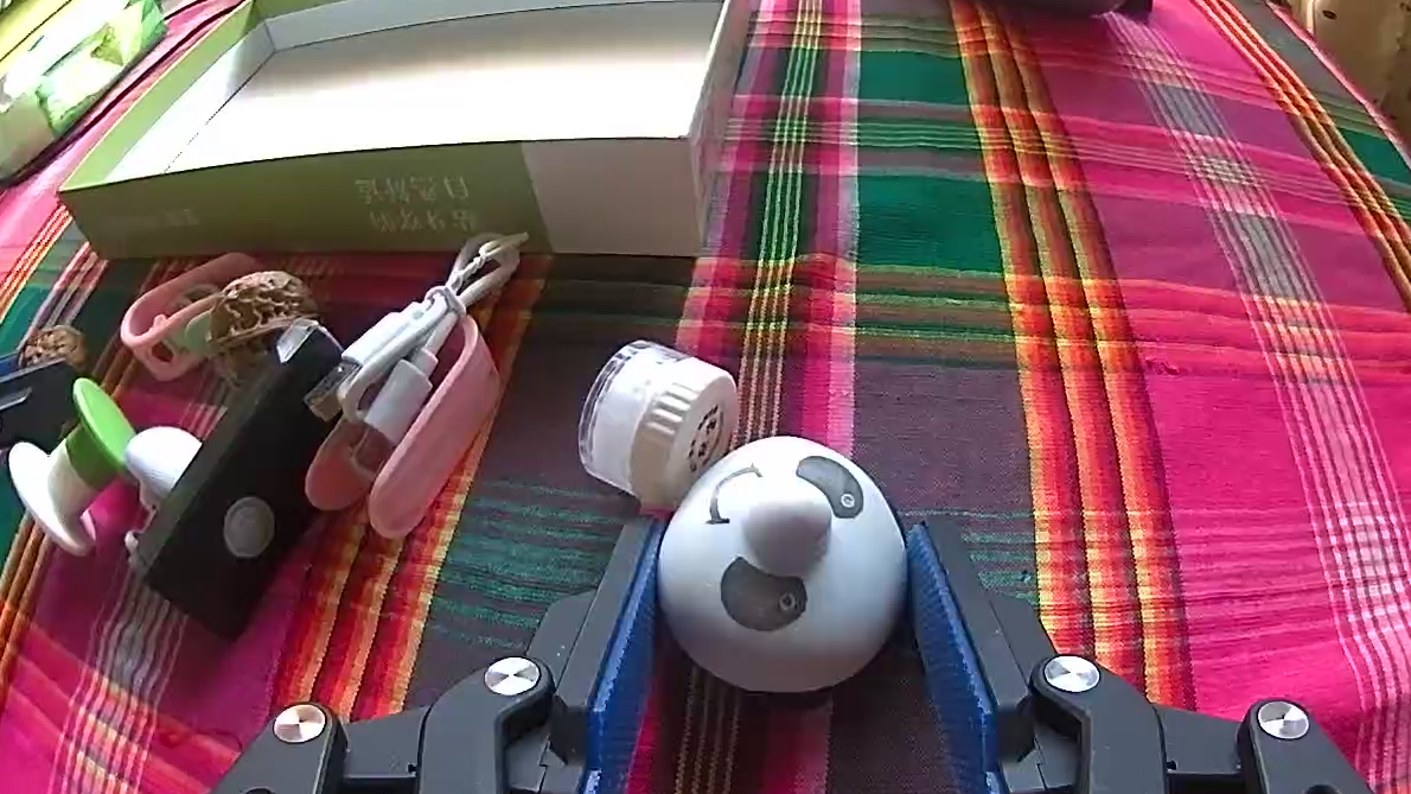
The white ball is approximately 0.04 meters in width.
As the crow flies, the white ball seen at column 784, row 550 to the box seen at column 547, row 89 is 0.19 meters.
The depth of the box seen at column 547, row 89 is 0.23 meters.
